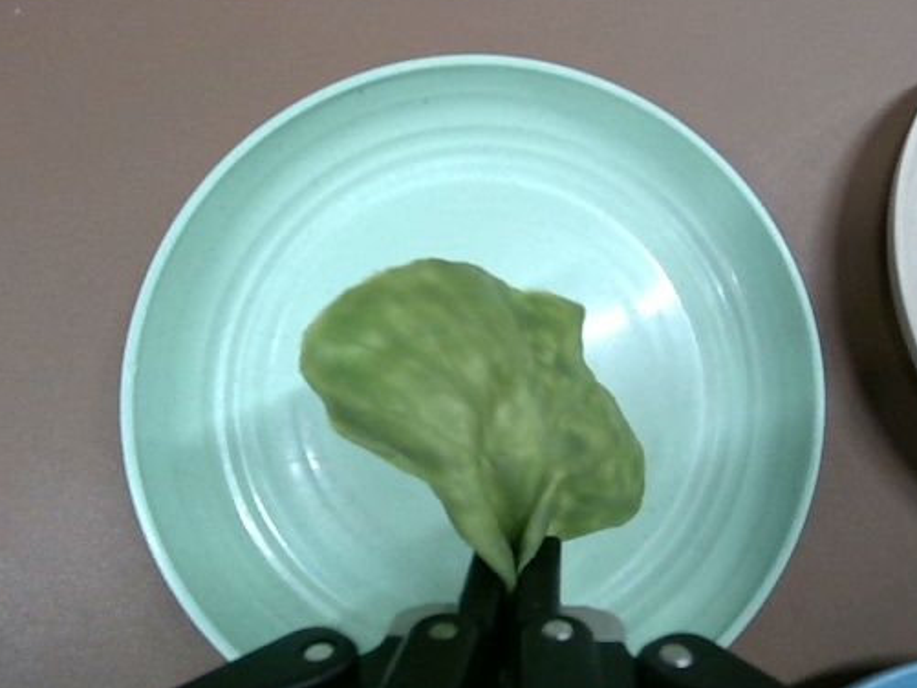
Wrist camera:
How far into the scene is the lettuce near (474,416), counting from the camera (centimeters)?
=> roughly 13.4 cm
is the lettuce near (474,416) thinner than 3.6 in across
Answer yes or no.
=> yes
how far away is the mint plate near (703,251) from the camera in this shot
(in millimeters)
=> roughly 234 mm
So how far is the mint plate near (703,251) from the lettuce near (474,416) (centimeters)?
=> roughly 12.6 cm
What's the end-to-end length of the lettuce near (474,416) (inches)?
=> roughly 2.5 in
